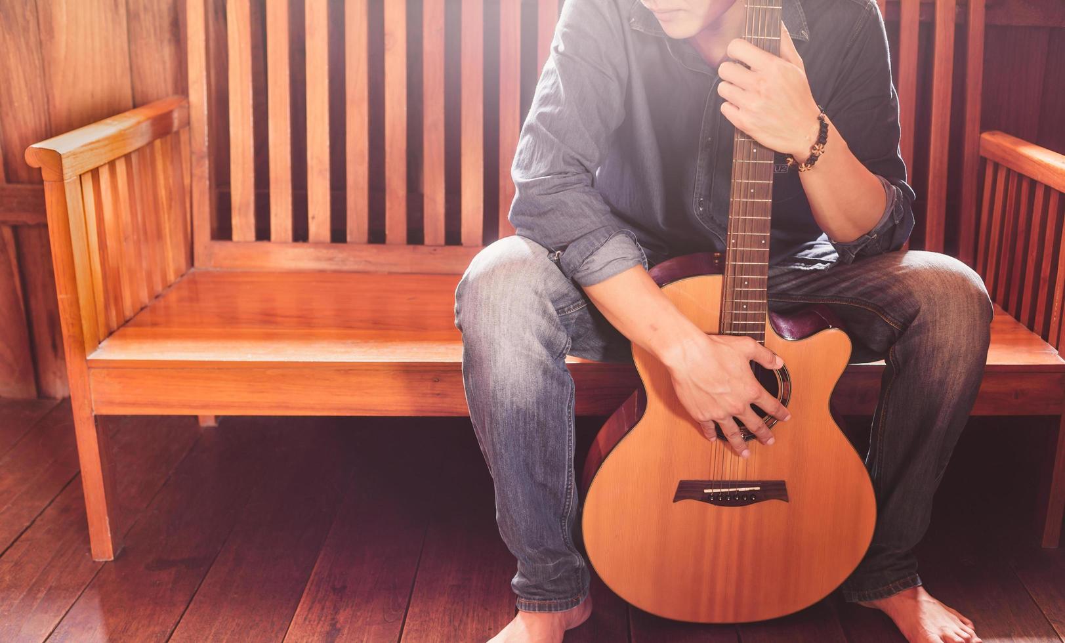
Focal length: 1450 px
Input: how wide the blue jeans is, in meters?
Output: 0.44
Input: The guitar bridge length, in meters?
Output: 0.15
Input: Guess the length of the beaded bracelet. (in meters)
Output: 0.09
